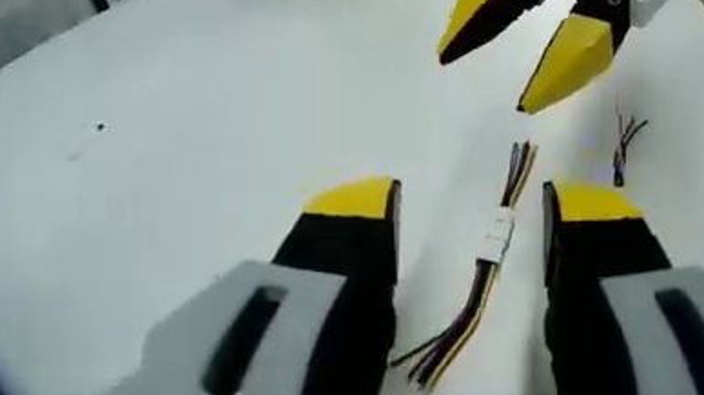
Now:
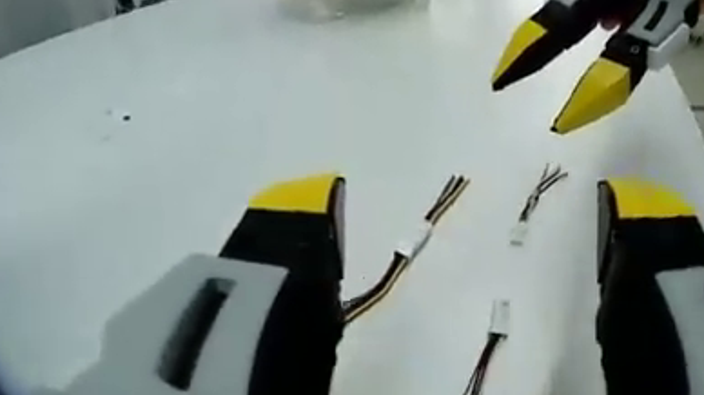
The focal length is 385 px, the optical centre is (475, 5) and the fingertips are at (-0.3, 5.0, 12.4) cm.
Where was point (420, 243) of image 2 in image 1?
[504, 238]
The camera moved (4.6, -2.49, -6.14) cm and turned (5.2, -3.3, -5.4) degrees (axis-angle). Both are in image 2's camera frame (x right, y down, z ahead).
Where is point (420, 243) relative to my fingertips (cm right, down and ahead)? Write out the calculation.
Match in image 1: (504, 238)
Lens distortion: too large to triangulate
Depth ≈ 21.1 cm
Right of the camera ≈ -3.5 cm
Down from the camera ≈ 15.3 cm
From the fingertips = (right, down, depth) − fingertips = (-3.5, 15.3, 21.1) − (-0.3, 5.0, 12.4) = (-3.2, 10.3, 8.7) cm
If I closed now, would that point be between the fingertips? no
